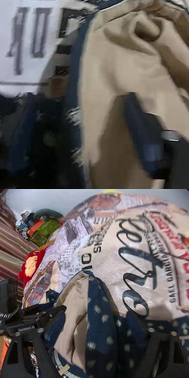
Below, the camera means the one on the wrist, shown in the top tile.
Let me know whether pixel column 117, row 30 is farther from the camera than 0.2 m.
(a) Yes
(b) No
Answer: b
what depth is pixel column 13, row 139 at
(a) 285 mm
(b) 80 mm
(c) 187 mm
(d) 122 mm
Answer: b
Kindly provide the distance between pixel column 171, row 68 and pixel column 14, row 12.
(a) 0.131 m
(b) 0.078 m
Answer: a
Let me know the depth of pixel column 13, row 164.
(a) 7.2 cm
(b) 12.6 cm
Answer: a
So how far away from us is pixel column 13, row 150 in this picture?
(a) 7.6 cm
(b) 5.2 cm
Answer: a
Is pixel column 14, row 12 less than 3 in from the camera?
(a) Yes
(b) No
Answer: b
